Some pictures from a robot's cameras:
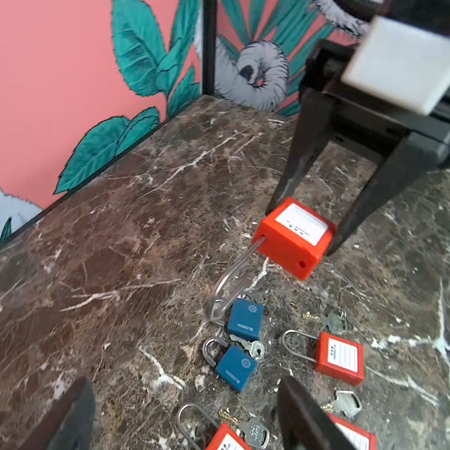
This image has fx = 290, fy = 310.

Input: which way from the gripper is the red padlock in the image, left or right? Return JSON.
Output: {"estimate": "right"}
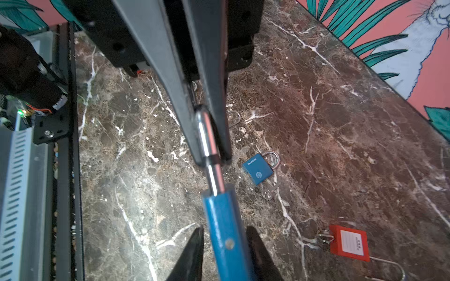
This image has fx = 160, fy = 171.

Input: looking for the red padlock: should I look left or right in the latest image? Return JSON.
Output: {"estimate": "right"}
